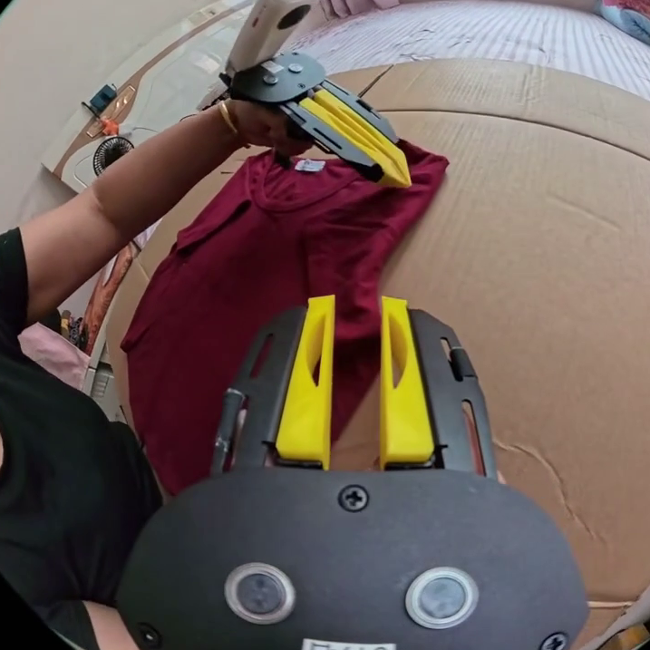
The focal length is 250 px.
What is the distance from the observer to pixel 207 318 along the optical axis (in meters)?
0.491

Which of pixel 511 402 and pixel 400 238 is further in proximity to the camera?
pixel 400 238

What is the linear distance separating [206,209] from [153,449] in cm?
64.5

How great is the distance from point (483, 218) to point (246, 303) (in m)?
0.408

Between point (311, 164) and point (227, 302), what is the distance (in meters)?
0.348

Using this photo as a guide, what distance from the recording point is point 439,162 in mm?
326

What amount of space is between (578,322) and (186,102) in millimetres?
2359

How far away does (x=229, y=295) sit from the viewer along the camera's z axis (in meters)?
0.476

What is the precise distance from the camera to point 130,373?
2.041ft

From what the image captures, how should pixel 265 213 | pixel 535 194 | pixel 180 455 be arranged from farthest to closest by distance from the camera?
pixel 265 213, pixel 180 455, pixel 535 194

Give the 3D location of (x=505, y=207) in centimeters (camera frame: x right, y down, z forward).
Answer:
(25.2, -16.3, 27.3)

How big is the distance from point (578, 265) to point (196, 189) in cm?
112.8

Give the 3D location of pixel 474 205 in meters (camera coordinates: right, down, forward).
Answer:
(0.215, -0.171, 0.298)

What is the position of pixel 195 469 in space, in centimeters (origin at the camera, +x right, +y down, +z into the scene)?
(-24.3, 26.7, 40.1)

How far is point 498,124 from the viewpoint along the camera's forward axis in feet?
1.025

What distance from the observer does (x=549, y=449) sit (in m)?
0.177

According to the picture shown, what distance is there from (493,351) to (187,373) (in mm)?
524

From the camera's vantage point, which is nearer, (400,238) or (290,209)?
(400,238)

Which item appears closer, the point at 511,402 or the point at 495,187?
the point at 511,402

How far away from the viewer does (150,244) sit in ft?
2.907

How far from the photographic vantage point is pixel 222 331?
1.485ft

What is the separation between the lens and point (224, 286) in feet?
1.622

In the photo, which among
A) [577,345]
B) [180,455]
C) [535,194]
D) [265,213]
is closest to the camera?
[577,345]
